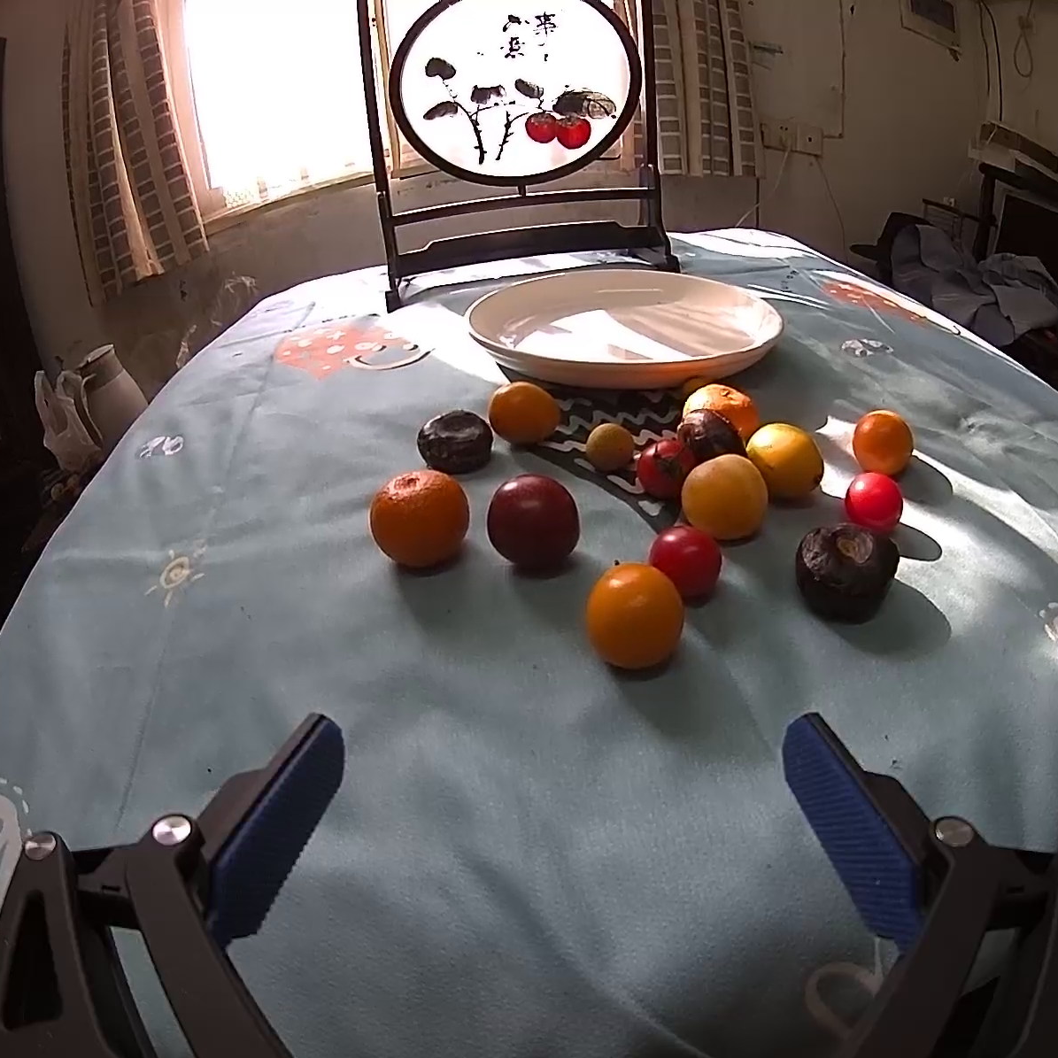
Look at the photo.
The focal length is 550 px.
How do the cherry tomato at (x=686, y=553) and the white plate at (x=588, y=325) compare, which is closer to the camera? the cherry tomato
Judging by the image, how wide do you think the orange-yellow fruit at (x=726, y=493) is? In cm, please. 3.9 centimeters
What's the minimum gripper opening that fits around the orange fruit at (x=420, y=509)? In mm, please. 44 millimeters
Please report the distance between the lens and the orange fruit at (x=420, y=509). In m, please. 0.226 meters
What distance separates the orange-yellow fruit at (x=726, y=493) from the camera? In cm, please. 22.7 centimeters
